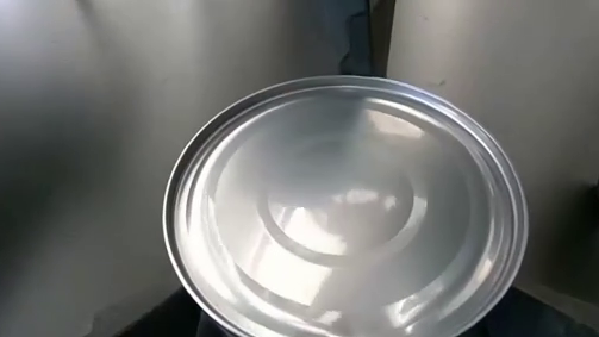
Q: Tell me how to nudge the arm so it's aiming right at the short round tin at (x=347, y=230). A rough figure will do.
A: Right by 0 centimetres, up by 2 centimetres
